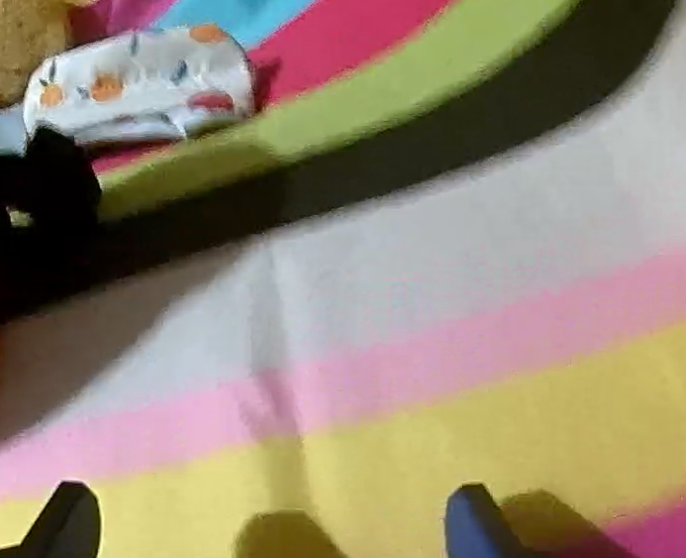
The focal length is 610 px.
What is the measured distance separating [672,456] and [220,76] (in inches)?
9.34

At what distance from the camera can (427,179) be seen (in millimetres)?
207

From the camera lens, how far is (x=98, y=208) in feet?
0.809

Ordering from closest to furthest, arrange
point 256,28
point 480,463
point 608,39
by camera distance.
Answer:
1. point 480,463
2. point 608,39
3. point 256,28

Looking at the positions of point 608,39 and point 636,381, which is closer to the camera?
point 636,381

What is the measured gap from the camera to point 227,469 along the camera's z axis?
15.1 centimetres

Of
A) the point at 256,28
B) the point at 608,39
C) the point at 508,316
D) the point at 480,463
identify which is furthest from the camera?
the point at 256,28

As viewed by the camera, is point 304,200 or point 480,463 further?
point 304,200

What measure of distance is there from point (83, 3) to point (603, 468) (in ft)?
1.254

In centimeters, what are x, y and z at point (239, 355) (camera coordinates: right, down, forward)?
(-3.0, 2.2, 17.6)

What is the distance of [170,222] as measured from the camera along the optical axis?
8.98 inches

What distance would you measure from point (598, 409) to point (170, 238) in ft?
0.520

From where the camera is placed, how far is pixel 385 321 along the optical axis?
17.2 cm

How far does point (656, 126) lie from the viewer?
18.0 cm

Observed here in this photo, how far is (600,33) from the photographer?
19.6cm

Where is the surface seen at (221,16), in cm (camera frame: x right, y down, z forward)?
(-6.6, -15.1, 32.1)

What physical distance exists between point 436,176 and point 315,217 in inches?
1.73

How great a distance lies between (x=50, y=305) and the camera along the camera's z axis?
21.2 centimetres

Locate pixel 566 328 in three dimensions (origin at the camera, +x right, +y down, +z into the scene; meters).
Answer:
(0.060, 0.012, 0.155)

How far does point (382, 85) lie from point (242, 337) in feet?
0.419

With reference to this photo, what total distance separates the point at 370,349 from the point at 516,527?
0.064 metres

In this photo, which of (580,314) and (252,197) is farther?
(252,197)

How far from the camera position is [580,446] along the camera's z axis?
0.133 metres
